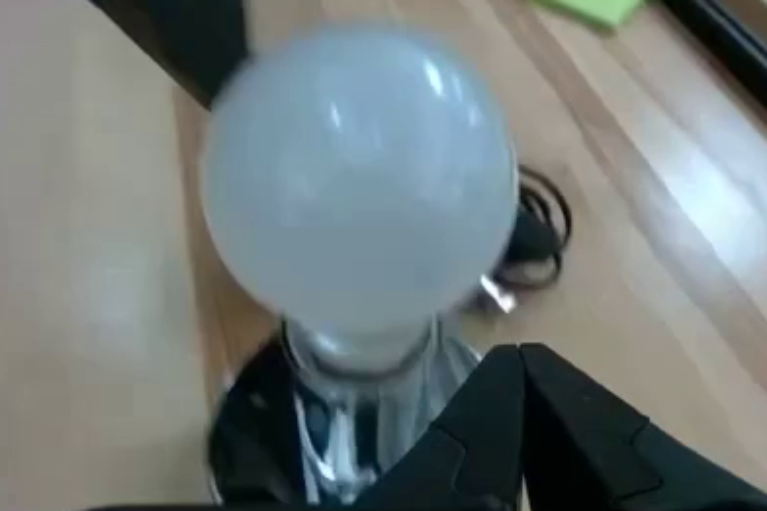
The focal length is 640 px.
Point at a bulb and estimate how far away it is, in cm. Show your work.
Location: (357, 181)
Edges: (244, 66), (468, 290)
Apparent span = √((468 − 244)² + (290 − 66)²) = 317 px
Physical span ≈ 6.2 cm
Depth = focal length × physical span / apparent span = 640 × 6.2 / 317 = 12.5 cm
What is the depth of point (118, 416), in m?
0.21
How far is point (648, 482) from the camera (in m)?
0.06
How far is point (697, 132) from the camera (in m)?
0.37
